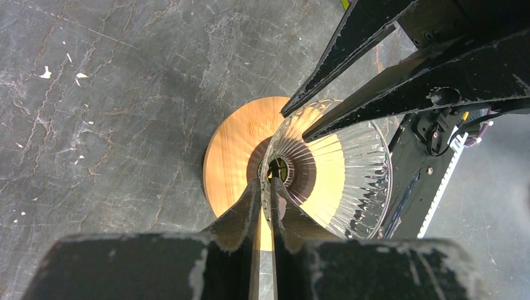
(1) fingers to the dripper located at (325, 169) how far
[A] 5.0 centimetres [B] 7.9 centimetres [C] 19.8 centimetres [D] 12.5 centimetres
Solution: [B] 7.9 centimetres
